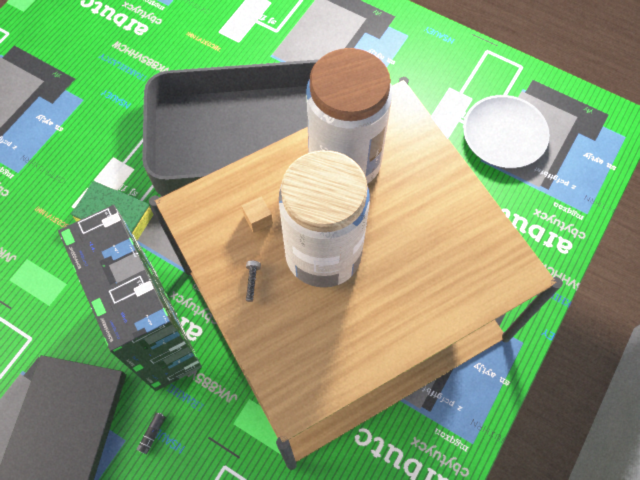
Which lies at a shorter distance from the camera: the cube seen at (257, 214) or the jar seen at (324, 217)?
The jar
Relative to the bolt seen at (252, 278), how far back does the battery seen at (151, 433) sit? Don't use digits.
Fourteen centimetres
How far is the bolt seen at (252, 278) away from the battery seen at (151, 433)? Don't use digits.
Twenty-eight centimetres
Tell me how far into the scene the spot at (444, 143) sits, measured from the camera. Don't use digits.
Seventy-eight centimetres
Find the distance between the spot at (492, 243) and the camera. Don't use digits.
Seventy-two centimetres
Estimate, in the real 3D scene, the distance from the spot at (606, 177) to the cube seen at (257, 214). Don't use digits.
Fifty-seven centimetres
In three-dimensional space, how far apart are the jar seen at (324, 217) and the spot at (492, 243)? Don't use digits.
Twenty-four centimetres
